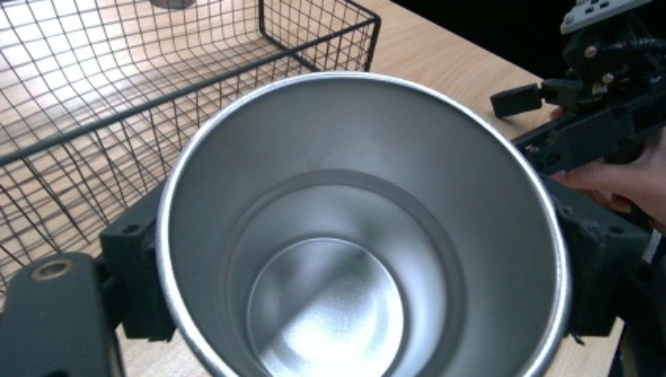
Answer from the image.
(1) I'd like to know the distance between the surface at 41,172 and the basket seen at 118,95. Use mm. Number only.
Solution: 91
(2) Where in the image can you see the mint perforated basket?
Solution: Not found.
